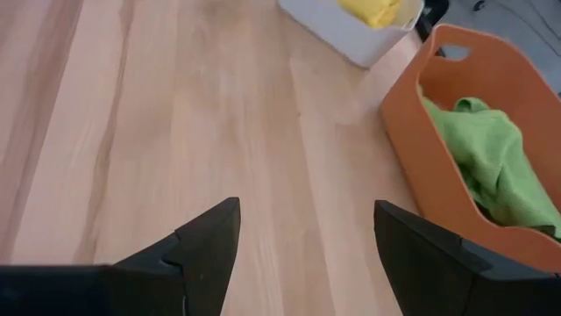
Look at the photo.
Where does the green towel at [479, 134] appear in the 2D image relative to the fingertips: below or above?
above
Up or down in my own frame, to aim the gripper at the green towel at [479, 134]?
down
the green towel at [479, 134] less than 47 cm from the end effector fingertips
yes
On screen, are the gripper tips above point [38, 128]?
no
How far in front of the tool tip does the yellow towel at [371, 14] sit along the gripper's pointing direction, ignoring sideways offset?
322 mm
